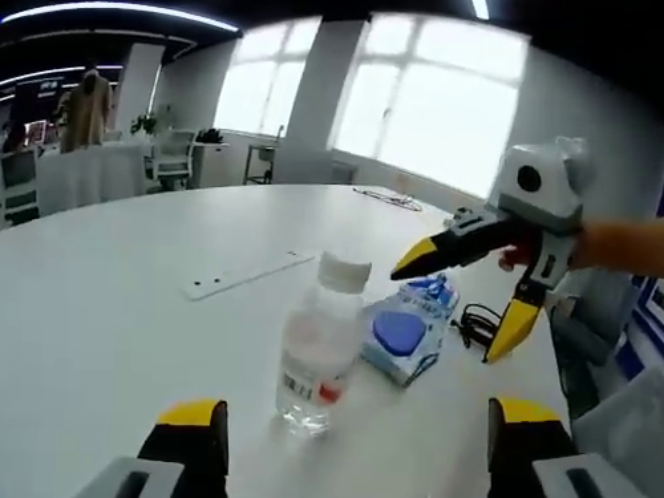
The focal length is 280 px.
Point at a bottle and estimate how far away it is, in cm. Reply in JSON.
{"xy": [322, 332], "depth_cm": 17.6}
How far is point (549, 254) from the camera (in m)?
0.187
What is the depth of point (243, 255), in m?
0.514
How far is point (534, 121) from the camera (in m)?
1.765
